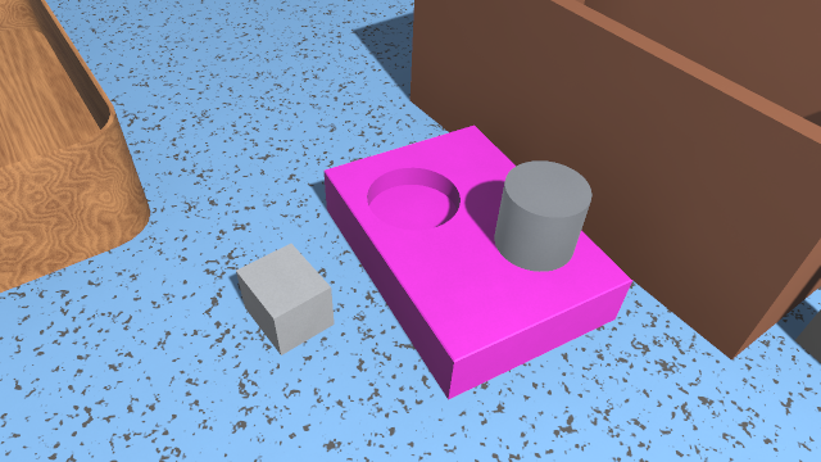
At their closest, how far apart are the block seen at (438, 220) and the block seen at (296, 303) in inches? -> 0.9 inches
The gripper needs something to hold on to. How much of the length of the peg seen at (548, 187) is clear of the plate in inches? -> 1.1 inches
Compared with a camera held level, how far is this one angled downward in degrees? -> 45 degrees
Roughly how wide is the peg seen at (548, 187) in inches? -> 1.2 inches
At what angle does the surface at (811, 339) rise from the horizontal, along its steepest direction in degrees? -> 90 degrees
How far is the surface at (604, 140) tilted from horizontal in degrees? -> 90 degrees
